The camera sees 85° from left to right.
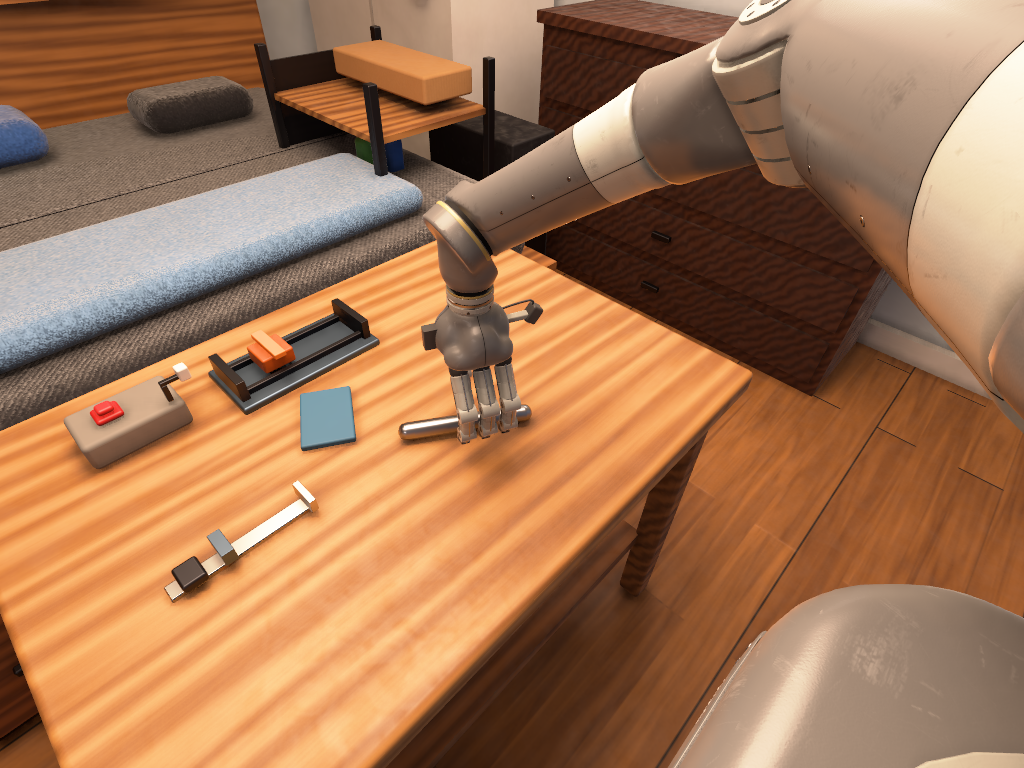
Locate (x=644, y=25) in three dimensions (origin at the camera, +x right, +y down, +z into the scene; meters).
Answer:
(0.459, -1.243, 1.928)

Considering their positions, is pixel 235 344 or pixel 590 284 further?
pixel 590 284

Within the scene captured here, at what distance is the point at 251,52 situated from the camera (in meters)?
2.529

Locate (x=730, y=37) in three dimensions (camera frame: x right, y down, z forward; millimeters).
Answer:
(121, -191, 307)

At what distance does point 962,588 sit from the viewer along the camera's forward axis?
153.7 centimetres

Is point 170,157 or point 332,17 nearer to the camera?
point 170,157

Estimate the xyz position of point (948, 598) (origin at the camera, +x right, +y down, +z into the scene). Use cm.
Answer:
(13.5, 6.6, 17.1)

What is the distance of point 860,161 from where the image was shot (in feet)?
0.599

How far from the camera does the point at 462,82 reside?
173.7 cm

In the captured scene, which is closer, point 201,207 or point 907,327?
point 201,207

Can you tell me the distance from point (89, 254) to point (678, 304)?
76.43 inches

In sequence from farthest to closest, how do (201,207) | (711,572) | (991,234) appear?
(711,572) → (201,207) → (991,234)

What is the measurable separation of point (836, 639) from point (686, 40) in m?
2.047

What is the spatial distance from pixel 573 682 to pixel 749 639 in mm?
471

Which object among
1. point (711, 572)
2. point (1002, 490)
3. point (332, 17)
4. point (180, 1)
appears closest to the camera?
point (711, 572)

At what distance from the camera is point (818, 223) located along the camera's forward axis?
1.767 meters

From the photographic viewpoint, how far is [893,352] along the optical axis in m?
2.270

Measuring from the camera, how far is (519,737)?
1.243 metres

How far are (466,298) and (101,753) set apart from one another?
1.936 ft

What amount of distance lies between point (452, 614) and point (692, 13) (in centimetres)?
236.2

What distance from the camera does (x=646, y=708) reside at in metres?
1.293

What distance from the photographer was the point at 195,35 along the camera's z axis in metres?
2.346

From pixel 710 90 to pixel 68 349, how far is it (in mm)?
1300
